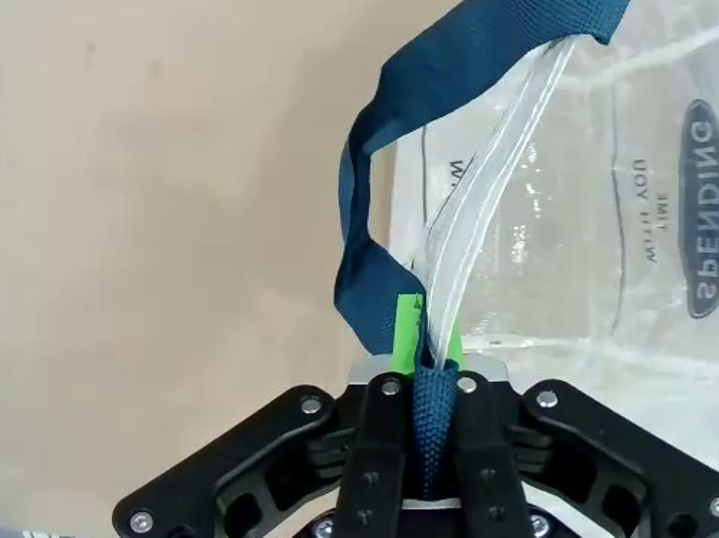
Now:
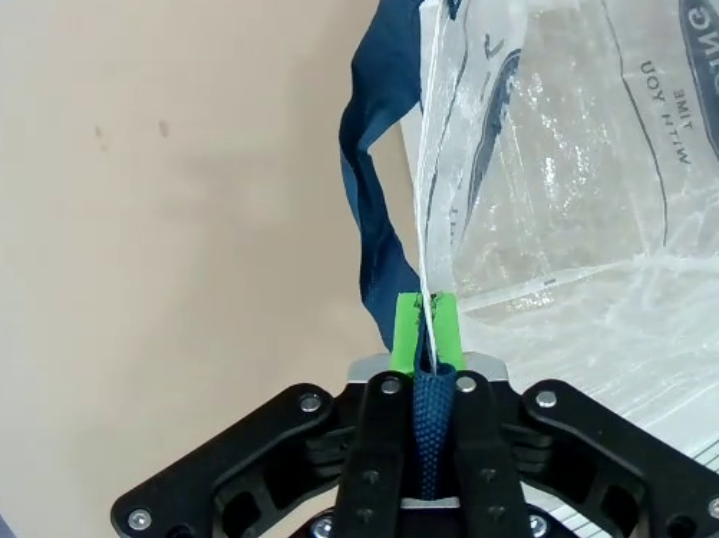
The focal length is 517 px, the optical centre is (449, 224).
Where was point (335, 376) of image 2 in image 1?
[241, 365]
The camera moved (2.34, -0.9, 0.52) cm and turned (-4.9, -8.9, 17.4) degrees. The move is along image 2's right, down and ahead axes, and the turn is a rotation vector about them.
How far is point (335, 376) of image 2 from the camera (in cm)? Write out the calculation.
In image 1: (241, 365)
Lens distortion: too large to triangulate
Depth by eye ≈ 38.6 cm
